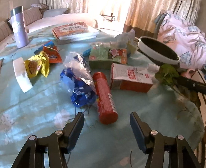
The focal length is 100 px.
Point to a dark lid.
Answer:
[17, 10]

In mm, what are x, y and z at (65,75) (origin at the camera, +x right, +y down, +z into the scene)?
(-63, -15, 155)

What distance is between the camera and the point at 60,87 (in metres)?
0.190

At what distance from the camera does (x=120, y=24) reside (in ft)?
8.633

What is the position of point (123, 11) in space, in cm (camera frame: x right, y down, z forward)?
(65.4, -243.1, 249.9)

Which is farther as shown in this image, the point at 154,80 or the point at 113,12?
the point at 113,12

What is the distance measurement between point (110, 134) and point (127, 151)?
1.51 inches

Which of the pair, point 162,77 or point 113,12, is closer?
point 162,77

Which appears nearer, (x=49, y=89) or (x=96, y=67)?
(x=49, y=89)

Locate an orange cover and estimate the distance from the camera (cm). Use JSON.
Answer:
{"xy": [74, 30], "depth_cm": 34.2}

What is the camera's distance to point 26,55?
0.846ft

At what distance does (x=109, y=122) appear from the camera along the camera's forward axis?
139mm

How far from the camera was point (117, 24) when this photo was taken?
8.600 feet

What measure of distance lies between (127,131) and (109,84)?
9.9cm

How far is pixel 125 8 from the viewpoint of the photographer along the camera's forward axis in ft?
7.952

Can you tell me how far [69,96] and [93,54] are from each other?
110 millimetres

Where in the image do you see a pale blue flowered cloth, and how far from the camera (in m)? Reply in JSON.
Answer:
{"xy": [32, 114], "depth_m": 0.140}

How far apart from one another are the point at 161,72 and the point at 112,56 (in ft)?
0.389

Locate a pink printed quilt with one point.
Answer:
[187,39]

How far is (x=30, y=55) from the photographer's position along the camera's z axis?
0.257 metres

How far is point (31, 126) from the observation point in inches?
4.91
